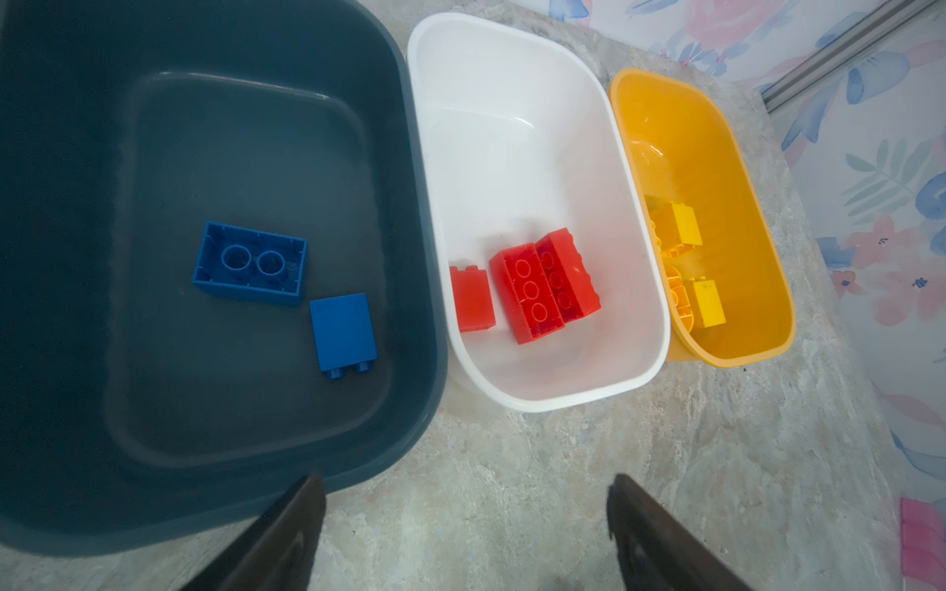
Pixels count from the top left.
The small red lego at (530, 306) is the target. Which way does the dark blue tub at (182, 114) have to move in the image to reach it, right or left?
Right.

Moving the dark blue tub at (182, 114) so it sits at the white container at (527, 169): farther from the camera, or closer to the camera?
Farther.

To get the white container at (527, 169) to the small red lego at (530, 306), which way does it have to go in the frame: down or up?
Down.

